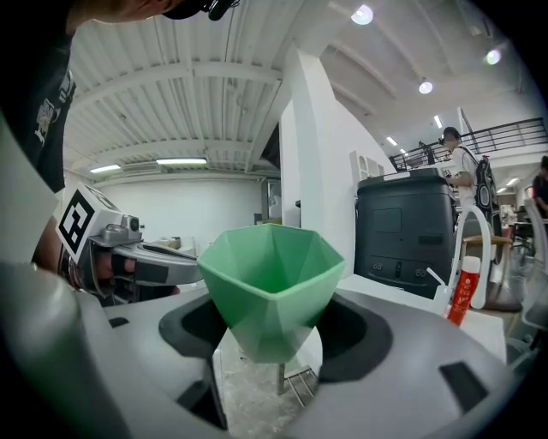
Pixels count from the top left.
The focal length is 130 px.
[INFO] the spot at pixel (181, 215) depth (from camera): 3.4 m
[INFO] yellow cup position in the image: no yellow cup in view
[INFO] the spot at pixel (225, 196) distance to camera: 3.8 m
